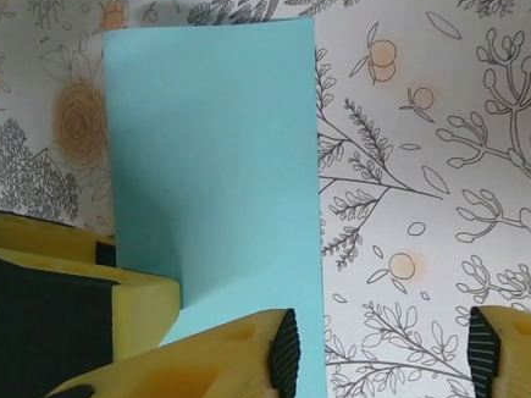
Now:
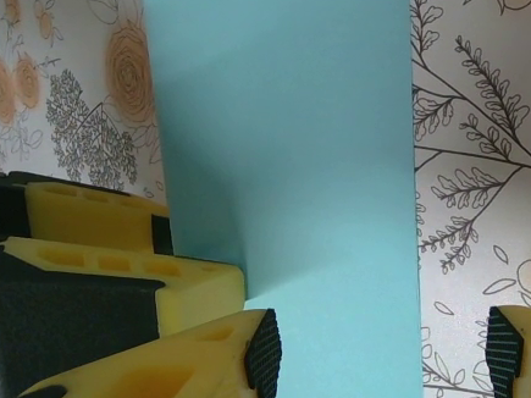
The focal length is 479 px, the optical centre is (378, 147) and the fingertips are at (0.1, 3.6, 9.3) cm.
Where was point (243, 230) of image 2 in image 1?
[181, 249]
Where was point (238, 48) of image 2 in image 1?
[183, 103]
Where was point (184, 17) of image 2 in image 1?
[139, 79]
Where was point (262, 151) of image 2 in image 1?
[200, 183]
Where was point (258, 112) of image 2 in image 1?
[197, 153]
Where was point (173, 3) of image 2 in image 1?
[132, 67]
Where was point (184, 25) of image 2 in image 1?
[139, 84]
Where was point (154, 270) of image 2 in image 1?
[107, 275]
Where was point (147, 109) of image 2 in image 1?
[93, 153]
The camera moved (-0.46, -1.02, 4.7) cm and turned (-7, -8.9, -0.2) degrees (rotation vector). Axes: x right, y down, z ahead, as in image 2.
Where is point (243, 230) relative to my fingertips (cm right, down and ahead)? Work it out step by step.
Match in image 1: (181, 249)
Lens distortion: small
Without the rotation = (181, 249) rotated by (7, 8.9, 0.2) degrees = (266, 185)
Parallax in y = 185 − 230 = -45 px
Pixels from centre = 185 − 147 = 38 px
Depth = (focal length × move down − pixels from centre × move ahead) ÷ parallax = (479 × (-1.02) − 38 × 4.7) ÷ (-45) = (-488.58 − 178.6) ÷ (-45) = -667.18 ÷ (-45) = 14.8 cm
Right of the camera = (x − centre x) × depth ÷ focal length = (243 − 378) × 14.8 ÷ 479 = -4.2 cm
Down from the camera = (y − centre y) × depth ÷ focal length = (230 − 147) × 14.8 ÷ 479 = 2.6 cm
From the fingertips = (right, down, depth) − fingertips = (-4.2, 2.6, 14.8) − (0.1, 3.6, 9.3) = (-4.3, -1.0, 5.5) cm
Would closing now pinch that exact spot? no
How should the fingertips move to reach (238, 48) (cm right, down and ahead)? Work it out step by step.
Match in image 1: (183, 103)
Lens distortion: small, but the point shifts too little to triangulate reliably
Estimated depth ≈ 14.2 cm
Right of the camera = (x − centre x) × depth ÷ focal length = (238 − 378) × 14.2 ÷ 479 = -4.2 cm
Down from the camera = (y − centre y) × depth ÷ focal length = (48 − 147) × 14.2 ÷ 479 = -2.9 cm
From the fingertips = (right, down, depth) − fingertips = (-4.2, -2.9, 14.2) − (0.1, 3.6, 9.3) = (-4.3, -6.5, 4.9) cm
Would closing now pinch that exact spot? no
